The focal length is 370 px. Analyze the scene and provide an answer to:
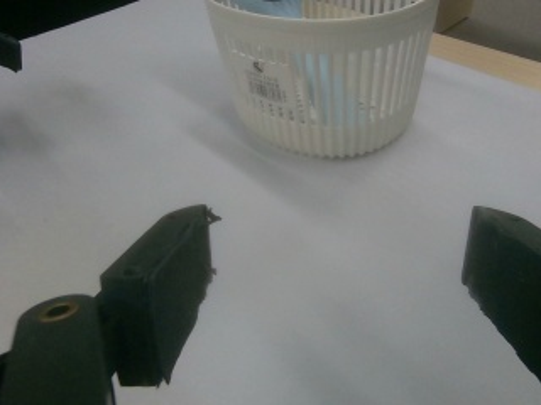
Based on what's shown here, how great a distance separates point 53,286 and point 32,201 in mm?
87

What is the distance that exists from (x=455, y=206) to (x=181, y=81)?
29.1 centimetres

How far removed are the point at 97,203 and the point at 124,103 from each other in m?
0.14

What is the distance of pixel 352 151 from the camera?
259 mm

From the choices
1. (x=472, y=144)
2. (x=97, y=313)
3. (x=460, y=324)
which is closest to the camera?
(x=97, y=313)

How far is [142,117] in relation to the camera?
345 millimetres

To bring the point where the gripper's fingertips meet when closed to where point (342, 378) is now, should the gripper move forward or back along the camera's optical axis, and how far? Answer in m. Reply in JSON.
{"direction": "forward", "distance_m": 0.055}

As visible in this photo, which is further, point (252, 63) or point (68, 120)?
point (68, 120)

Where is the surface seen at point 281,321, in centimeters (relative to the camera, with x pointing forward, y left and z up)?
(19.0, -0.6, -6.2)

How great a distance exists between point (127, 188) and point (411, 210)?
20.2 cm

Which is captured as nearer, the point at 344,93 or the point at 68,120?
the point at 344,93

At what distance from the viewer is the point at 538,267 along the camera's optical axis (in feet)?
0.22

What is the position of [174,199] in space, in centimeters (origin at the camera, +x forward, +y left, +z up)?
(26.4, 6.6, 0.2)

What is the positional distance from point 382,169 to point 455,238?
0.07 metres

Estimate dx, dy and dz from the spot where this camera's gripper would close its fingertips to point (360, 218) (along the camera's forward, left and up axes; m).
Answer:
(0.119, -0.039, -0.004)

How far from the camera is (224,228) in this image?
23.9cm

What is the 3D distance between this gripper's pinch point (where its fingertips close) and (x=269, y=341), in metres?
0.10

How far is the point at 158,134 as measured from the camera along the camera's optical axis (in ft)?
1.06

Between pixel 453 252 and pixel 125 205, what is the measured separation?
21.7 centimetres

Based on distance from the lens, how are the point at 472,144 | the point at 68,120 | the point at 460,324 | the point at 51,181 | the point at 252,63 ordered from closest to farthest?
the point at 460,324
the point at 252,63
the point at 472,144
the point at 51,181
the point at 68,120

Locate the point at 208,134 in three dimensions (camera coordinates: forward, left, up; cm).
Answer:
(31.5, 5.1, 5.8)

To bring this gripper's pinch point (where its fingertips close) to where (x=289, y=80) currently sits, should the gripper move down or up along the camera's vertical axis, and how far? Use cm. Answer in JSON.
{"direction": "up", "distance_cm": 8.2}

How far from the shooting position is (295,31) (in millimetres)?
200

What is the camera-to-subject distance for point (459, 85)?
0.32 metres

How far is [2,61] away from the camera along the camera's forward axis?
1.019ft

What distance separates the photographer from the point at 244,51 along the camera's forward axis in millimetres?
234

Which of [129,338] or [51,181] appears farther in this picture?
[51,181]
